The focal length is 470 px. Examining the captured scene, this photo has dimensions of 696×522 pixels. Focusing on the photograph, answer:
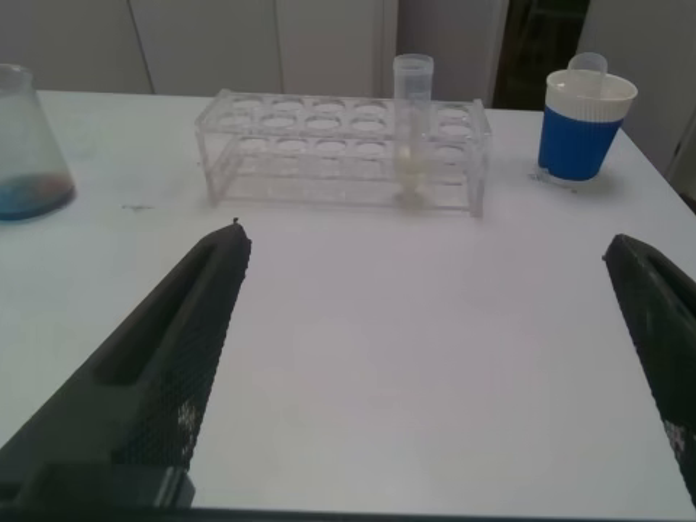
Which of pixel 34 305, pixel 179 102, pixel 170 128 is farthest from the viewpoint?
pixel 179 102

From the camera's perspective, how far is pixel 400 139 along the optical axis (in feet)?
1.25

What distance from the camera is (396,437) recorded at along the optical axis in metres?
0.25

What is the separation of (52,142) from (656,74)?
1.61 metres

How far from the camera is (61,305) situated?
13.21 inches

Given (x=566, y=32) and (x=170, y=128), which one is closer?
(x=170, y=128)

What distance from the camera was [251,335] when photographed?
30.8 centimetres

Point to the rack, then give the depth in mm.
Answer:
(305, 147), 389 mm

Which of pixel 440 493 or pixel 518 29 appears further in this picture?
pixel 518 29

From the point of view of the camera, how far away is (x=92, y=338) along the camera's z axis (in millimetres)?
311

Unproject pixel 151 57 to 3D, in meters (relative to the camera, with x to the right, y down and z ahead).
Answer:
(-0.562, -0.587, 1.407)

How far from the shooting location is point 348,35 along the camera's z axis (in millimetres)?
1093

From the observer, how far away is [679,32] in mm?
1283

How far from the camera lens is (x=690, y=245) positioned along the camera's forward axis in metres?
0.37

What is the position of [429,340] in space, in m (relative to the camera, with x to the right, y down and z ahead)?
(0.053, 0.051, 0.300)

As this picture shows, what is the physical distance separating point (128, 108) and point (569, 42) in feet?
8.45

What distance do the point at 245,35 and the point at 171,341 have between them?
1420 mm
